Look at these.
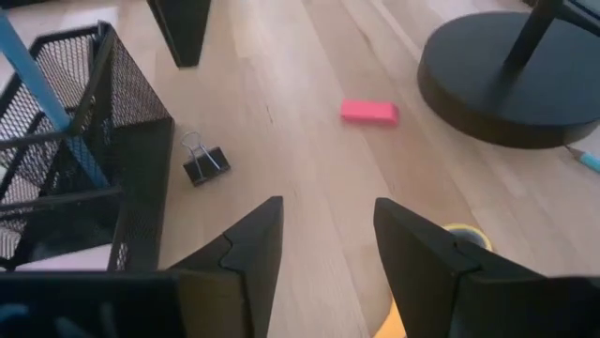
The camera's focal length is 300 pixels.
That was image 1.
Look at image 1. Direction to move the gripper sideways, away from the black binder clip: right.
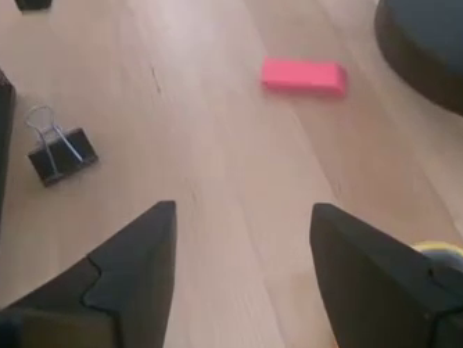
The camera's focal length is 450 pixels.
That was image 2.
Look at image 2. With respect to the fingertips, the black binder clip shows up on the left side of the frame.
